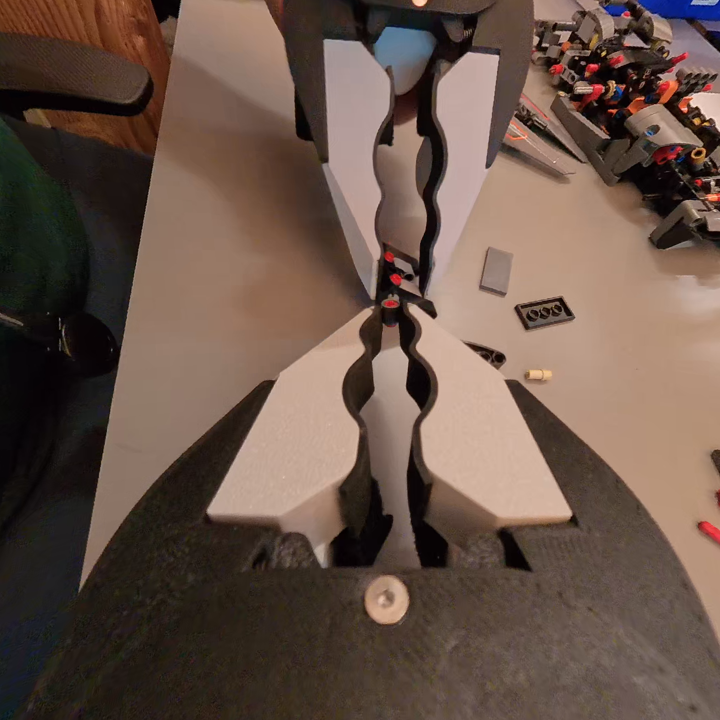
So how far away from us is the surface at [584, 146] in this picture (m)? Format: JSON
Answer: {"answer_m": 0.273}
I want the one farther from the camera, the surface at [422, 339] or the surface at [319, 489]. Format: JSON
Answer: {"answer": "surface at [422, 339]"}
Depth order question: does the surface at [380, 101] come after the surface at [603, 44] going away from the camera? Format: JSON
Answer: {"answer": false}
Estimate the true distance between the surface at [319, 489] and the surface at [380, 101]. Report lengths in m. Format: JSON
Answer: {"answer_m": 0.144}
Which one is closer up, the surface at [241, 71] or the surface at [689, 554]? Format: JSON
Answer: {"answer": "surface at [689, 554]"}
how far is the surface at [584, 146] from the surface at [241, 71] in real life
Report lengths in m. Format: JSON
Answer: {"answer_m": 0.275}
